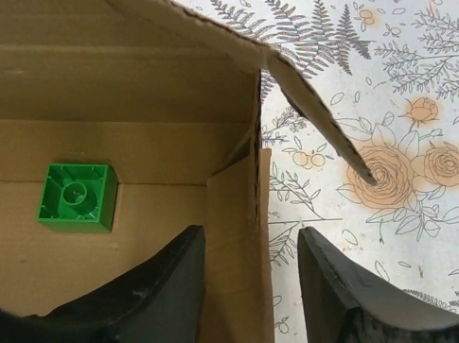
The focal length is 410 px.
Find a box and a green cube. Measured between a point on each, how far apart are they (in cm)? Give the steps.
Box: at (26, 64), depth ≈ 12.5 cm
Green cube: at (79, 186), depth ≈ 21.4 cm
Gap in the image plane ≈ 4.3 cm
Depth gap = 21.4 − 12.5 = 8.9 cm
Straight-line distance = √(gap in the image plane² + depth gap²) = √(4.3² + 8.9²) = 9.9 cm
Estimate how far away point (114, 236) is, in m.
0.224
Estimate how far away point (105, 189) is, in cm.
21.4
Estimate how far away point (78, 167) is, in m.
0.213
